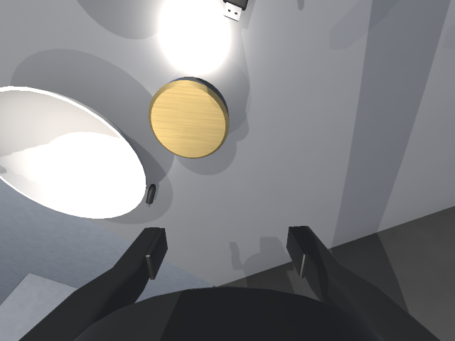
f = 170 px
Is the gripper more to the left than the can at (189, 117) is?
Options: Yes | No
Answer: No
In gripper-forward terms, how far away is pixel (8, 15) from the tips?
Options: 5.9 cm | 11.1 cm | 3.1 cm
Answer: 11.1 cm
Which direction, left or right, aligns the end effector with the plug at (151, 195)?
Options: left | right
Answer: left
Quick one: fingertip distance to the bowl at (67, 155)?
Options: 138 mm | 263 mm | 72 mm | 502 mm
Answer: 263 mm
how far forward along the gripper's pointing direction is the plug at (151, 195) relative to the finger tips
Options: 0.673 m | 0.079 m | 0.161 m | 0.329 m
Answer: 0.161 m
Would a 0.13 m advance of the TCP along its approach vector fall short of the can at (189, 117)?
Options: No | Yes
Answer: No
